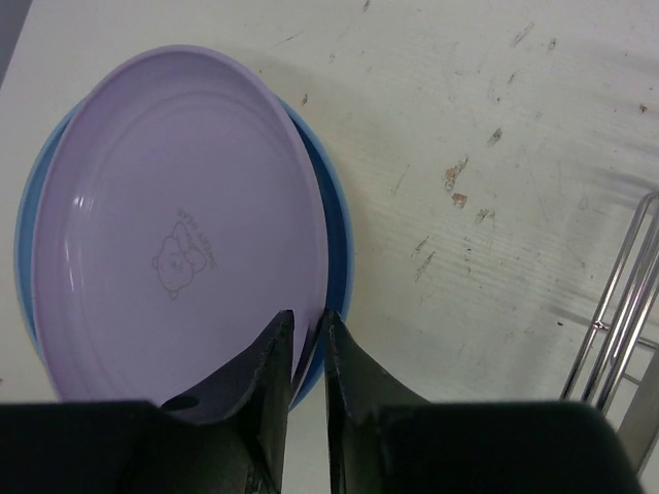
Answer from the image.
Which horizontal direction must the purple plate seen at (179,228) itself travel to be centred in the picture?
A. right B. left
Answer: A
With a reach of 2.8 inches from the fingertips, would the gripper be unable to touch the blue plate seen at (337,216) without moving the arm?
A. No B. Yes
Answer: A
